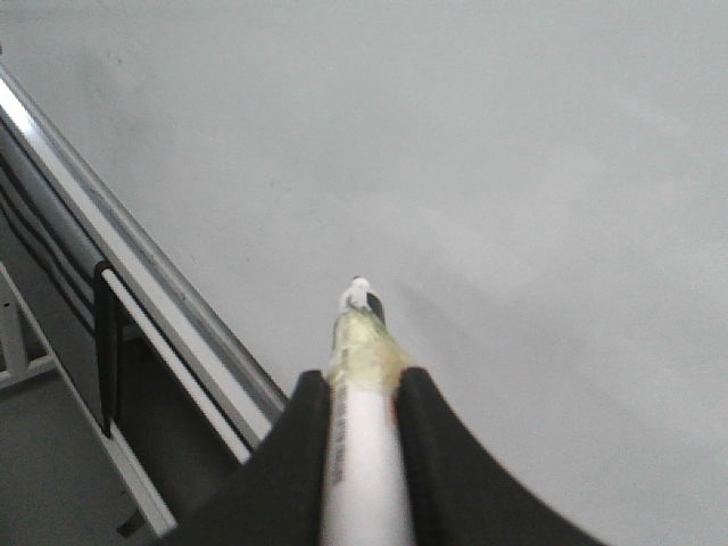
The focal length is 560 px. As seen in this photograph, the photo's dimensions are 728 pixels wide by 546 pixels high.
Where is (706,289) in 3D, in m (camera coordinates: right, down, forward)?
(0.096, 0.008, 0.159)

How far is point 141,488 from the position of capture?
2.284 feet

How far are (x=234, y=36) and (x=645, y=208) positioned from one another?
21.3 centimetres

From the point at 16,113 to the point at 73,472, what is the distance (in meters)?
0.844

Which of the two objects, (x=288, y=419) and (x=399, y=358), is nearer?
(x=288, y=419)

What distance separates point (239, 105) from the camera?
0.966ft

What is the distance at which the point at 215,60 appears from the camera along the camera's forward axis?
299 mm

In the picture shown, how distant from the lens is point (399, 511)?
3.26 inches

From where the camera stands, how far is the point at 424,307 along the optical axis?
24.1cm

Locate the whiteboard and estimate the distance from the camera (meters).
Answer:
[512, 171], 0.192 meters

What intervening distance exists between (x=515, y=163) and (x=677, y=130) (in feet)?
0.164

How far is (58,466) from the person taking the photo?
1.140m

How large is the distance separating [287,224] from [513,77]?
0.491ft

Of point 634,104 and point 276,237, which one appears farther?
point 276,237

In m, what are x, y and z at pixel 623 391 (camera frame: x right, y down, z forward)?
(0.085, 0.043, 0.186)

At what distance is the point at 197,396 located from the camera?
1.527 ft

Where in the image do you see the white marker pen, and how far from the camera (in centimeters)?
(361, 455), 8.9 centimeters

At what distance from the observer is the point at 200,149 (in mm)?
335

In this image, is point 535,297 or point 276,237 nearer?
point 535,297
